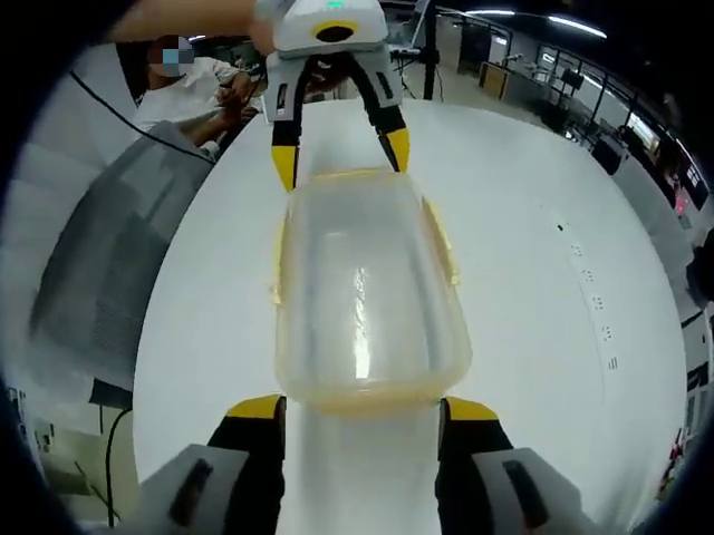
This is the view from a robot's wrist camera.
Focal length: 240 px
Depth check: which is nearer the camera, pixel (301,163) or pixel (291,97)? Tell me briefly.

Of pixel (291,97) and pixel (301,163), the one nearer the lens is pixel (291,97).

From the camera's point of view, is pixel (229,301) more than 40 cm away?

No.

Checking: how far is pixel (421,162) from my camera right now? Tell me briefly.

From the lens, pixel (421,162) is about 31.7 cm away.

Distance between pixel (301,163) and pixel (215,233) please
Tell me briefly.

Going straight from pixel (301,163) to pixel (215,233) covers 17.2 cm.

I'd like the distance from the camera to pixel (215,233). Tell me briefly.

The depth of pixel (215,233) is 27.0 cm.

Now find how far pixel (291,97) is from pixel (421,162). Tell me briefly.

Between pixel (421,162) and pixel (291,97), the distance is 23.9 cm.

